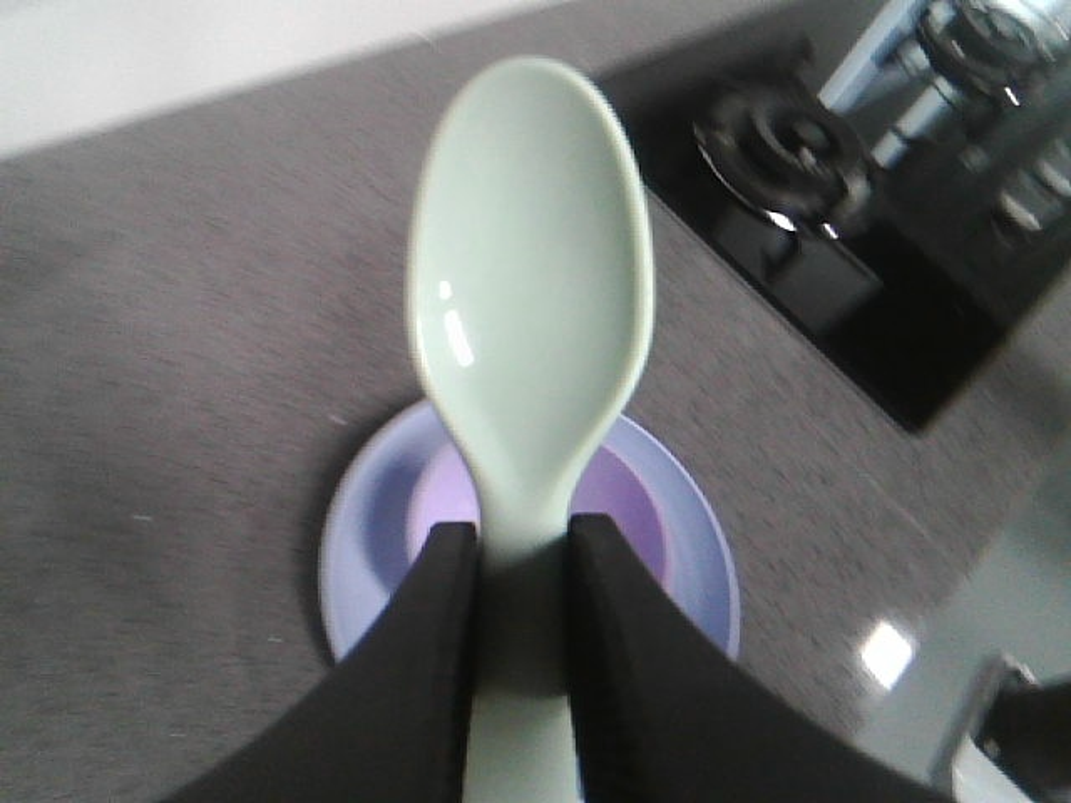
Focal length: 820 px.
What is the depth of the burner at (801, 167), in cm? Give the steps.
True span: about 15.1 cm
Edge pixels: (716, 100), (859, 213)
Apparent span = sqrt((859 - 716)^2 + (213 - 100)^2) = 182 px
Distance from the camera = focal length * true span / apparent span = 820 * 15.1 / 182 = 68.0 cm
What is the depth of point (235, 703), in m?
0.376
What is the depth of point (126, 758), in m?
0.356
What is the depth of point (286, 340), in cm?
48.2
